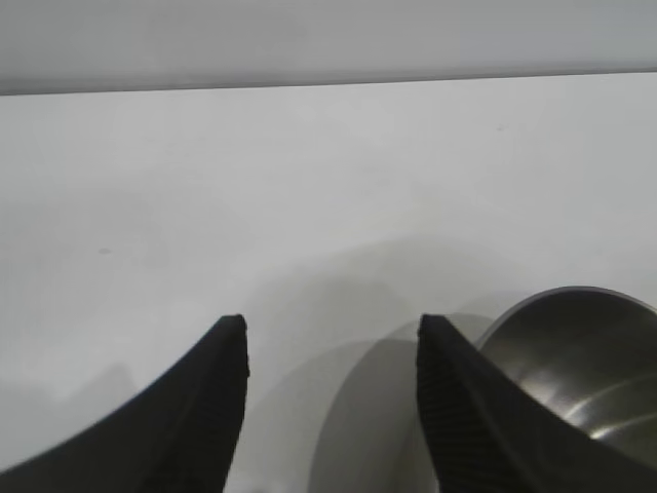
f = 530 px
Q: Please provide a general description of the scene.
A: The photo shows a plain, pale surface with a darker grey band along the top of the view. A shiny, grey, hollow object with a rounded rim is partly visible at the lower right, and soft shadows fall on the surface beside it. Two dark gripper fingers extend into view from the bottom edge.
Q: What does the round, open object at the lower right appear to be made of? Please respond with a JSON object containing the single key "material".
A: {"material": "metal"}
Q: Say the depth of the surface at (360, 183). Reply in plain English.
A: Depth: 0.357 m.
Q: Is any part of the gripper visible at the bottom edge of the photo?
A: Yes, two dark fingers are visible.
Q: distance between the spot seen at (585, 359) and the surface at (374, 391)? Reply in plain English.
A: 0.124 m
